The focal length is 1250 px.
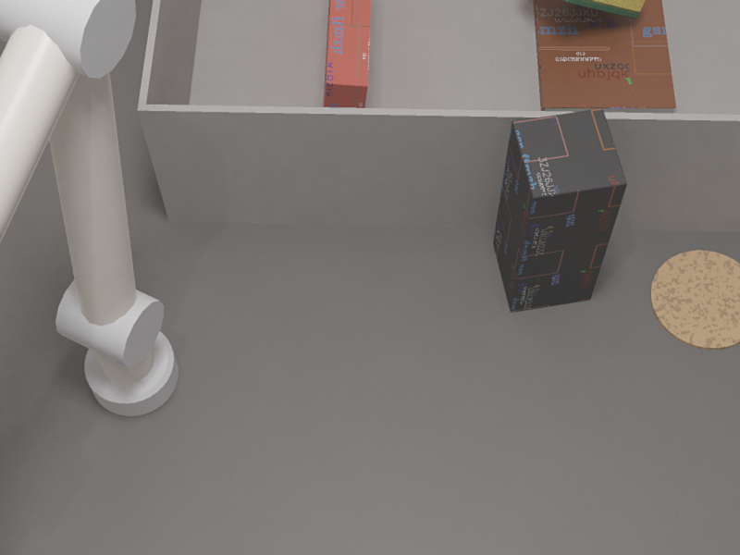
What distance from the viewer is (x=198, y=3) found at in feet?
4.090

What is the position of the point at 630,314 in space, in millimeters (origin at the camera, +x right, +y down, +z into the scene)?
(228, 32, 1094)

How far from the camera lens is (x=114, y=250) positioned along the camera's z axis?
87.8cm

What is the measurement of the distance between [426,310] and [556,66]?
0.941 feet

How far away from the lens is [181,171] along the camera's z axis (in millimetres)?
1070

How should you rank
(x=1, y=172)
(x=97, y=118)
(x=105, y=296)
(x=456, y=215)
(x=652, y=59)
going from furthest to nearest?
(x=652, y=59) > (x=456, y=215) > (x=105, y=296) > (x=97, y=118) > (x=1, y=172)

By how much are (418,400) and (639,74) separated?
0.396m

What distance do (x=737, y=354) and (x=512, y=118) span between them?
292 millimetres

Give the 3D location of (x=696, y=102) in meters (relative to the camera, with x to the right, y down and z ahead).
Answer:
(0.313, -0.168, 1.200)

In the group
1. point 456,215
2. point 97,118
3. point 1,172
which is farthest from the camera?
point 456,215

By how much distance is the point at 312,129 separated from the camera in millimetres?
1010

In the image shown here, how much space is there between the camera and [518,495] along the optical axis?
3.333 ft

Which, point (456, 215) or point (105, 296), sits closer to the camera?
point (105, 296)

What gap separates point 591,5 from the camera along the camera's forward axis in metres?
1.158

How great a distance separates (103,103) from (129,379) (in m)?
0.315

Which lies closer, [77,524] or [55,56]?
[55,56]

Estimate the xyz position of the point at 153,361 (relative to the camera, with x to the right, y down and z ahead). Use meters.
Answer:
(-0.180, 0.069, 1.034)

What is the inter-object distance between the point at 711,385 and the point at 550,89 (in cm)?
32.3

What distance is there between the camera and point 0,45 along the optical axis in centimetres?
124.3

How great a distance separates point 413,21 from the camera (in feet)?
4.102

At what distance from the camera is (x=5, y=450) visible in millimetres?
1038

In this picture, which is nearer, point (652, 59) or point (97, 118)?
point (97, 118)

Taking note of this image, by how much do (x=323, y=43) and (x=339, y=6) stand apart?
105 millimetres
